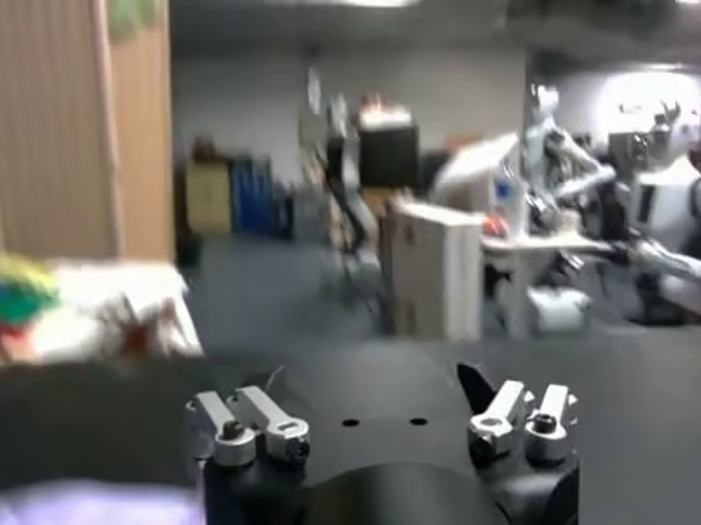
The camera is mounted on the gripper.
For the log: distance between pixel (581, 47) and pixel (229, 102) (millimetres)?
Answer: 4920 millimetres
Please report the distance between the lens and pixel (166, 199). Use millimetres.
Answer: 2455 millimetres
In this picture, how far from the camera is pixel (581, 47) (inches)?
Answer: 246.1 inches
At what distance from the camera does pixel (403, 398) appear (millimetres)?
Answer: 506 millimetres
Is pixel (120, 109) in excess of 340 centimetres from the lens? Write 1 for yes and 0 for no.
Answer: 0
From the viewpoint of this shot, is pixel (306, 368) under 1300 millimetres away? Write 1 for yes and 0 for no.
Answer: 1
